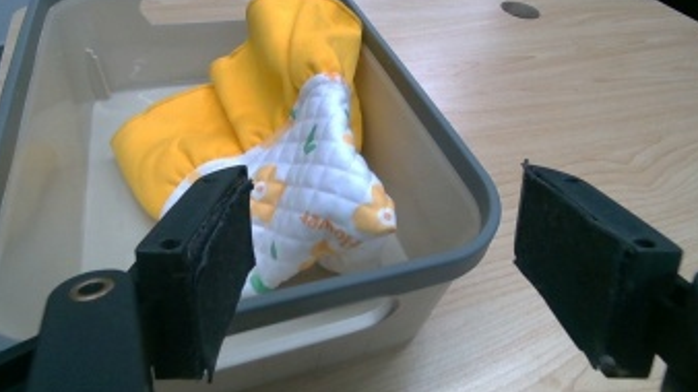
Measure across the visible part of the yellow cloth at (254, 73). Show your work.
True size ≈ 16.3 cm
Opposite edges: (123, 169), (345, 8)
Apparent size = sqrt((345 - 123)^2 + (169 - 8)^2) = 274 px
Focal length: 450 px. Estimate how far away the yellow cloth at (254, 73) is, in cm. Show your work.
Depth = focal length * true size / apparent size = 450 * 16.3 / 274 = 26.8 cm
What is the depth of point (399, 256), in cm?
26.1
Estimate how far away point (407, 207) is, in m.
0.254
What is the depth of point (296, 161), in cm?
22.2
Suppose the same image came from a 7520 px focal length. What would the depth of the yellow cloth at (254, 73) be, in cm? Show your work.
Depth = focal length * true size / apparent size = 7520 * 16.3 / 274 = 447.4 cm
